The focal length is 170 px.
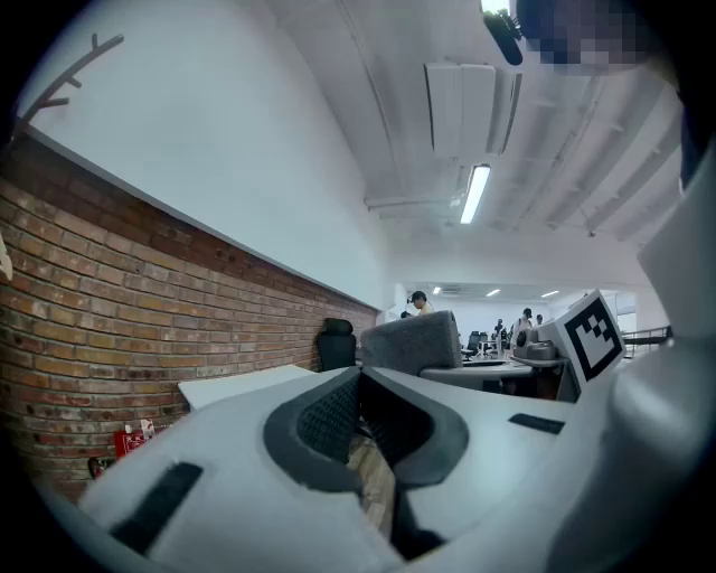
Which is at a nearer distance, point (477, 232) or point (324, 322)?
point (324, 322)

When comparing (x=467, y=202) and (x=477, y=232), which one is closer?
(x=467, y=202)

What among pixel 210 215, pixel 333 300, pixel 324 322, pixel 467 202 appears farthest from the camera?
pixel 467 202

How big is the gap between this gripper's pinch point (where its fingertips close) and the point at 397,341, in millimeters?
85

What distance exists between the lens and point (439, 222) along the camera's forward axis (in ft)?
10.183

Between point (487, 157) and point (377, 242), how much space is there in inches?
86.07

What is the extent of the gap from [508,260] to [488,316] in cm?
233.4

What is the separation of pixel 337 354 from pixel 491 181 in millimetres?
3278

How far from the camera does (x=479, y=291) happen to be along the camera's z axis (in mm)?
4387

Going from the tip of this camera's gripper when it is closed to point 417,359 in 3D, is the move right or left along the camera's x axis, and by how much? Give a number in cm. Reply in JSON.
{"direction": "right", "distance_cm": 5.5}

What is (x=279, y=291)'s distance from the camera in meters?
1.120

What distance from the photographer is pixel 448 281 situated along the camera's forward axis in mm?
3394

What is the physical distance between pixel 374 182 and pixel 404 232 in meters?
1.545

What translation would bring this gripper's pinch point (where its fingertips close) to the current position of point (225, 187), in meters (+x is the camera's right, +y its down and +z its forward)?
(-0.601, -0.493, 0.467)

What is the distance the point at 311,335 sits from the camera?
4.857ft

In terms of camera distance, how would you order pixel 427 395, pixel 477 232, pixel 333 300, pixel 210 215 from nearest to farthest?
pixel 427 395 < pixel 210 215 < pixel 333 300 < pixel 477 232

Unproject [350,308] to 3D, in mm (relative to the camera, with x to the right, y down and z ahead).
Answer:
(-107, 312, 2318)

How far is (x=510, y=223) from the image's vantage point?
2774mm

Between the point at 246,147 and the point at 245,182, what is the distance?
0.203 meters

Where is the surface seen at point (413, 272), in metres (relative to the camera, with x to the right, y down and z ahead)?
(1.219, -0.296, 3.656)

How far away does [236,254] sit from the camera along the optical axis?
808 millimetres

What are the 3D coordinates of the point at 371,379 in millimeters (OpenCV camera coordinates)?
(8, 57, 94)

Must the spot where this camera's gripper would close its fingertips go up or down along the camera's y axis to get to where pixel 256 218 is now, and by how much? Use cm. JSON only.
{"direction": "up", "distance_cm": 39.9}

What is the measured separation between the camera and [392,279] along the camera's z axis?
378.5 centimetres

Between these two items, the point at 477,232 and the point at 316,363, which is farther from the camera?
the point at 477,232

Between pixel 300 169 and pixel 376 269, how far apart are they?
2132 millimetres

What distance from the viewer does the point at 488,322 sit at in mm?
4527
